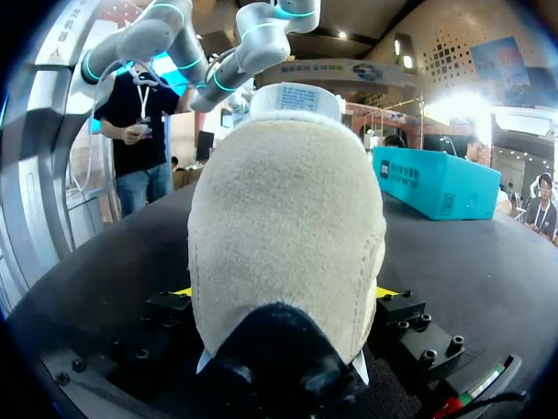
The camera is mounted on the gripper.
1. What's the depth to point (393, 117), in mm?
About 5023 mm from the camera.
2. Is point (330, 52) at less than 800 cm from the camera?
yes
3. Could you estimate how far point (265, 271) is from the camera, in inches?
About 2.0 in from the camera.
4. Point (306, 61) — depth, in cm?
553.6 cm, roughly.
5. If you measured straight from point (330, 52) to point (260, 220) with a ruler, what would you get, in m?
Estimated: 7.870 m.
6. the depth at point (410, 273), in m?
Point (410, 273) sits about 0.167 m away.
